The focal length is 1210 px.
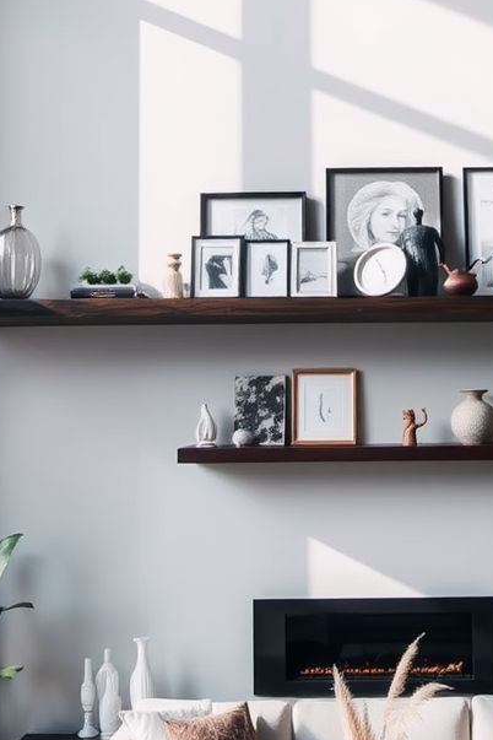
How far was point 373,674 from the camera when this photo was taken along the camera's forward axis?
5.29m

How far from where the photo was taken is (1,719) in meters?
5.55

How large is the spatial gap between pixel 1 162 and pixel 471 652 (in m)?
3.00

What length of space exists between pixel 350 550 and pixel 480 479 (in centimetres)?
64

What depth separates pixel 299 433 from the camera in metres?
5.32

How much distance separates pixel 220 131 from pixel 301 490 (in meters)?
1.64

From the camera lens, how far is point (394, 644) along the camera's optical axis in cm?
536

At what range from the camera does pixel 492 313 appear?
4.97 m

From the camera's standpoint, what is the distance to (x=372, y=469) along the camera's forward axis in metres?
5.35

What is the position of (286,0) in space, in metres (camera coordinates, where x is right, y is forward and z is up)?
(0.18, 5.44, 1.70)

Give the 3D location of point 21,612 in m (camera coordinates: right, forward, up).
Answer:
(-0.96, 5.53, -1.03)

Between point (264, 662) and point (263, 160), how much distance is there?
218 centimetres

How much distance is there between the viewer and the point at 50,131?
553 centimetres

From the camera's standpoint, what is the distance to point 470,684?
5.28 metres

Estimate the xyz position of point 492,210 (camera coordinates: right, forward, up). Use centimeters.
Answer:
(110, 531, 71)

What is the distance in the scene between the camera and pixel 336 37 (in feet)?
17.8

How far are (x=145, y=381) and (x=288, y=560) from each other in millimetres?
1001

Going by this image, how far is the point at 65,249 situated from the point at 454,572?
223 cm
